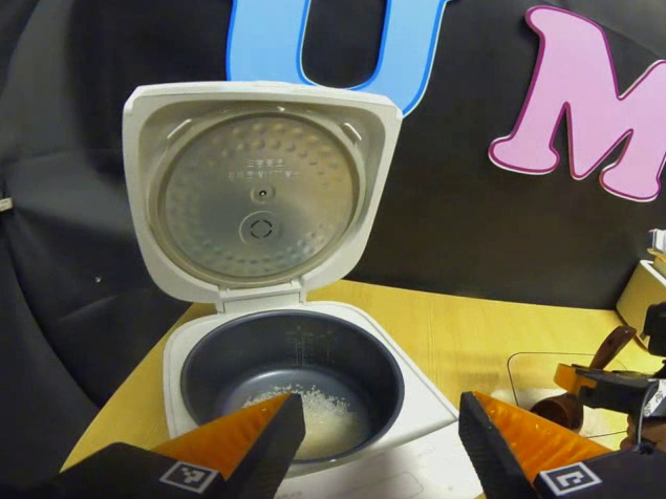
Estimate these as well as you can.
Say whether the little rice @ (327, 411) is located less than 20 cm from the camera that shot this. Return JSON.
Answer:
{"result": false}
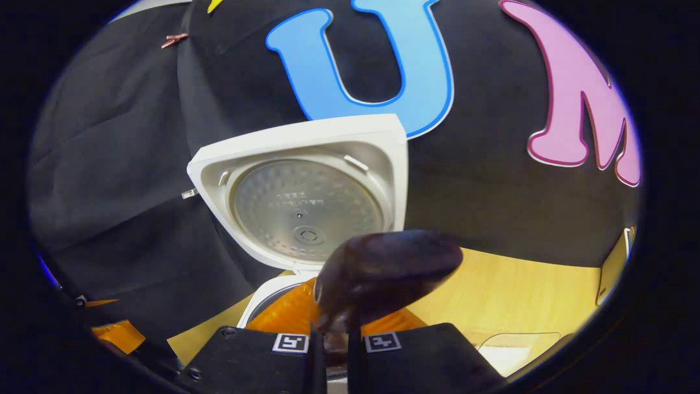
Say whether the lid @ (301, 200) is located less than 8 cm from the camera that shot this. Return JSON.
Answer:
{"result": false}
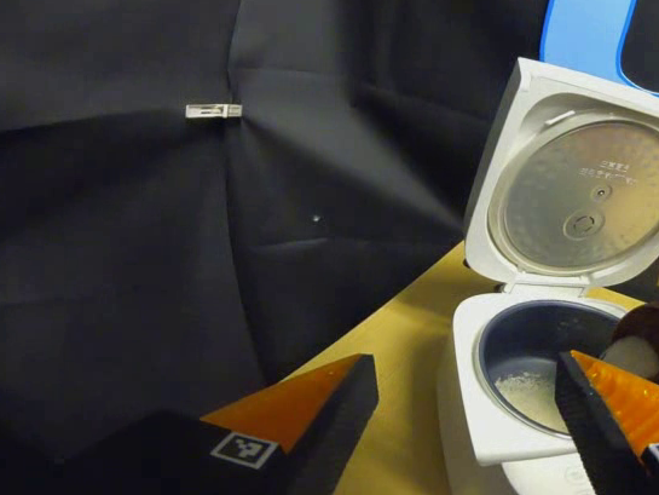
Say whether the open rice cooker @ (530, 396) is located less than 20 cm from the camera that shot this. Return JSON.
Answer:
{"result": false}
